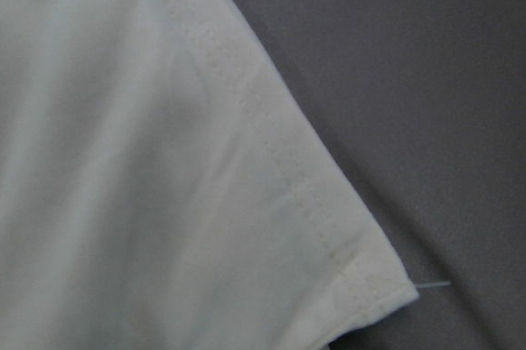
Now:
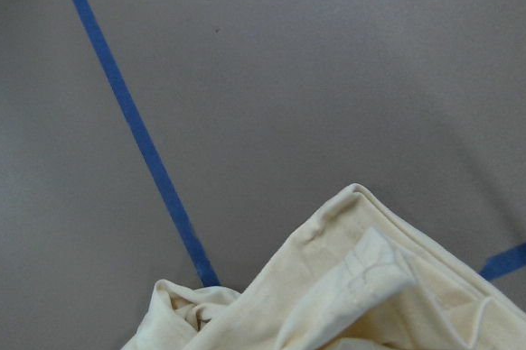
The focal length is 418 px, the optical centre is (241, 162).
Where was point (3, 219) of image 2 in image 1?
out of view
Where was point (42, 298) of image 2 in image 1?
out of view
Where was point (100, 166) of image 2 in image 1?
out of view
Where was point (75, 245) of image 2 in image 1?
out of view
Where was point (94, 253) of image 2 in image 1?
out of view
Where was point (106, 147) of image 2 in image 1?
out of view
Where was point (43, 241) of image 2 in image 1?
out of view
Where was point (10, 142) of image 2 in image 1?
out of view
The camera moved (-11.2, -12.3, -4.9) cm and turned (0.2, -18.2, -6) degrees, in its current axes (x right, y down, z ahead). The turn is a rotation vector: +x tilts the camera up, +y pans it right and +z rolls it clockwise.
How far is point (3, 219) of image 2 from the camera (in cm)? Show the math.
In image 1: out of view, so can't triangulate
Estimated depth ~ 29.3 cm
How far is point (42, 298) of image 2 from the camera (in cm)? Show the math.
In image 1: out of view, so can't triangulate
Estimated depth ~ 27.8 cm
